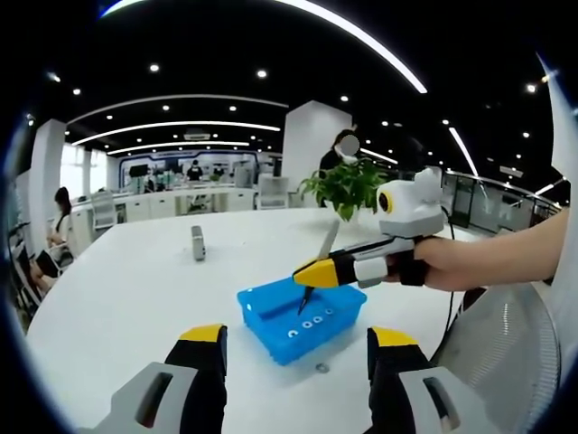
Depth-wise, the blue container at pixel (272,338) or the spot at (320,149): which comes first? blue container at pixel (272,338)
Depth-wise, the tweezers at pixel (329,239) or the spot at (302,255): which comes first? tweezers at pixel (329,239)
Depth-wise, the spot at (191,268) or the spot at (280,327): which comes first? spot at (280,327)
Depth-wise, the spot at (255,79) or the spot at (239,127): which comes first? spot at (255,79)
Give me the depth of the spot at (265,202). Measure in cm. 298.6
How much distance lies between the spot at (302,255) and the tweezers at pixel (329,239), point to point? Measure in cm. 34.6
